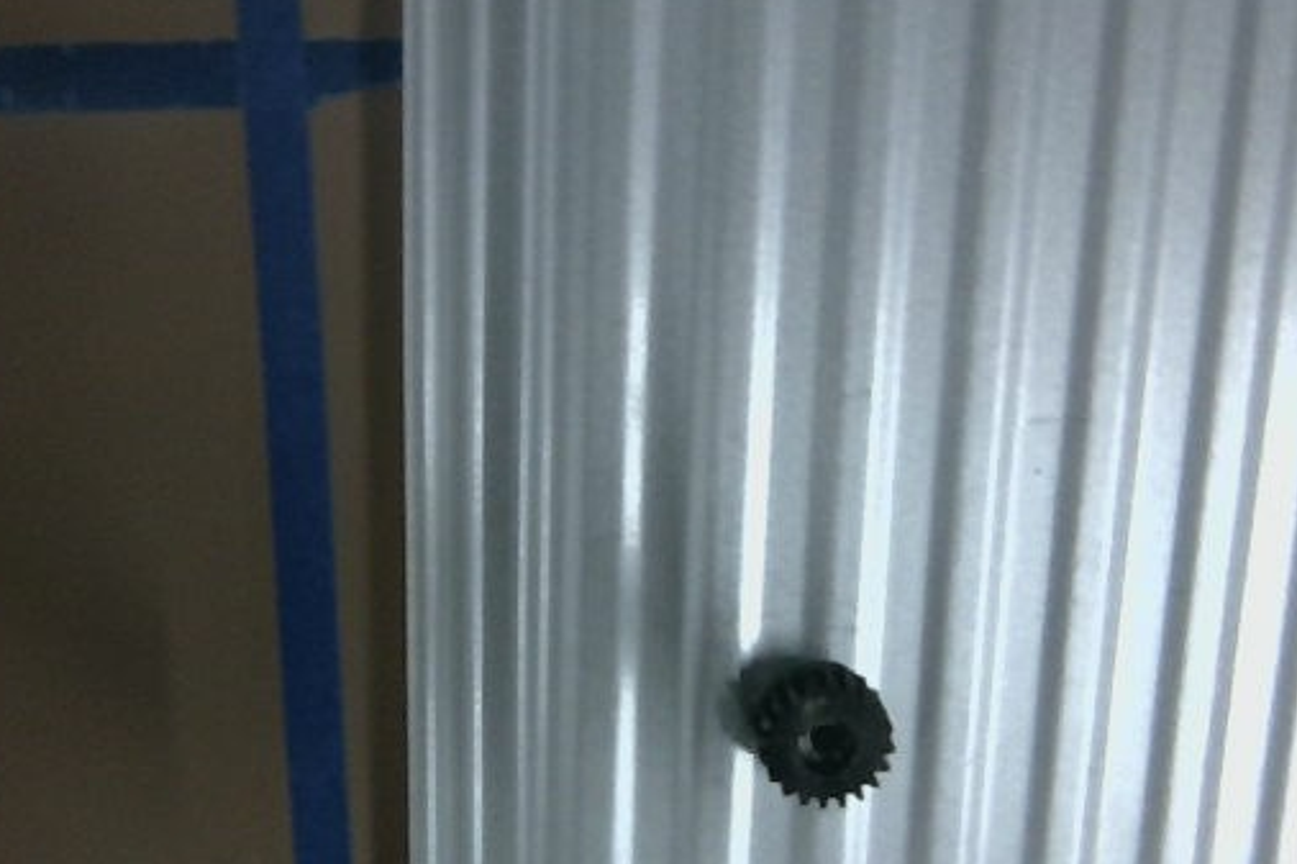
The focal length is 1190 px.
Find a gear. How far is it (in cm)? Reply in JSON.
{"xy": [821, 726], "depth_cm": 19.4}
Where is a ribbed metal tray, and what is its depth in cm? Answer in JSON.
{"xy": [924, 308], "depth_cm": 18.9}
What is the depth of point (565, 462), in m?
0.19
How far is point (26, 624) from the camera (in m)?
0.20
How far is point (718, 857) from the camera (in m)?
0.21
